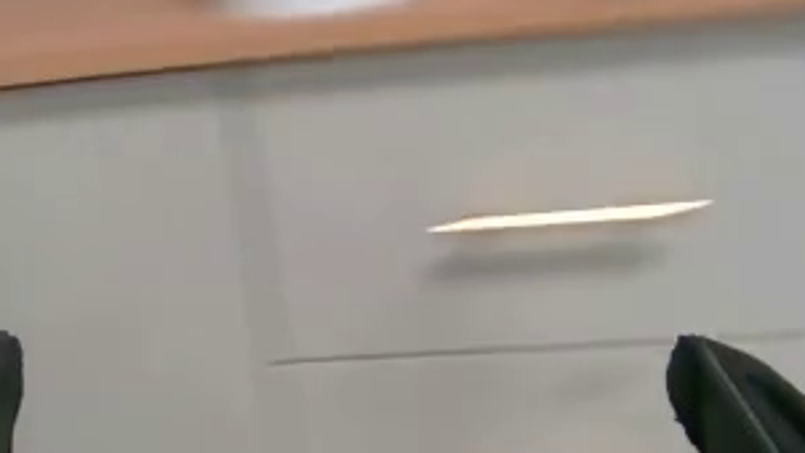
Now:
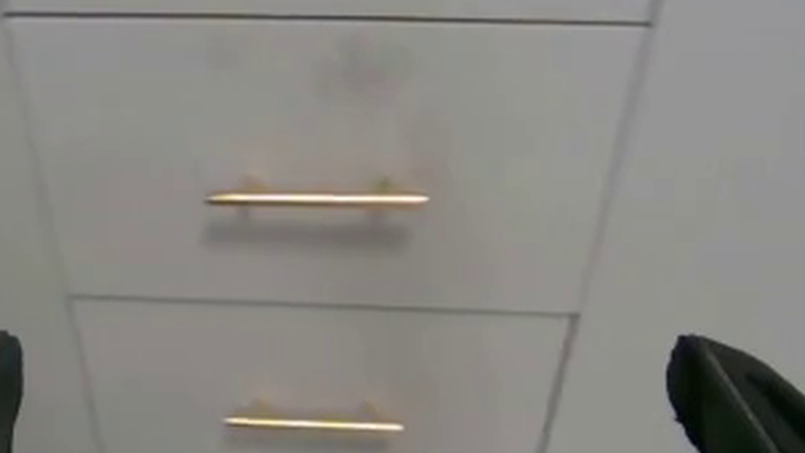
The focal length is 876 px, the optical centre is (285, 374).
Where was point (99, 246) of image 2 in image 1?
out of view
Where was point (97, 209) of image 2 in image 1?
out of view
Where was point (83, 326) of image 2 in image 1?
out of view
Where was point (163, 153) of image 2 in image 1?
out of view
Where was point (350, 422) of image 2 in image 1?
out of view
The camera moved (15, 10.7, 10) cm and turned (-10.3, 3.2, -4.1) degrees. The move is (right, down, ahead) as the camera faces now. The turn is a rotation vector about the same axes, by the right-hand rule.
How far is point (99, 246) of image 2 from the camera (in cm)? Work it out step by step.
Match in image 1: out of view, so can't triangulate
Depth by eye ≈ 69.2 cm
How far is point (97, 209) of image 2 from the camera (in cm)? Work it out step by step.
Match in image 1: out of view, so can't triangulate
Depth by eye ≈ 66.7 cm
